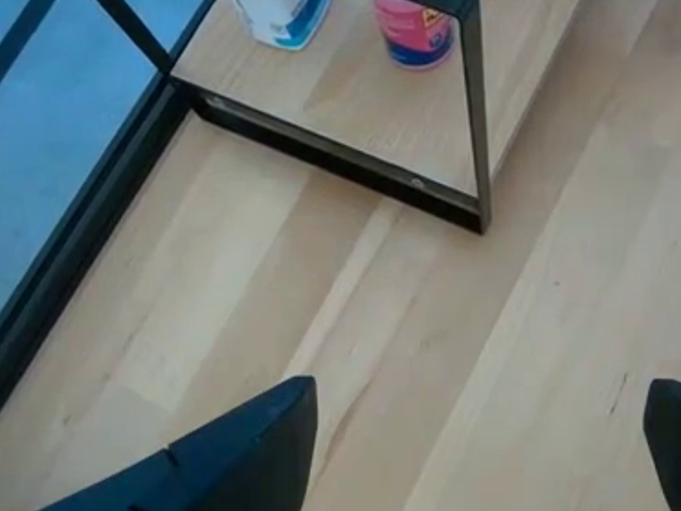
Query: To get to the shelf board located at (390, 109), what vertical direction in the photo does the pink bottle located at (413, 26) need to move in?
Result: down
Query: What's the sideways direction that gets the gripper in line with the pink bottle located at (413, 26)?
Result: left
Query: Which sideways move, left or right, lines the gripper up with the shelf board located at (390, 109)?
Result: left
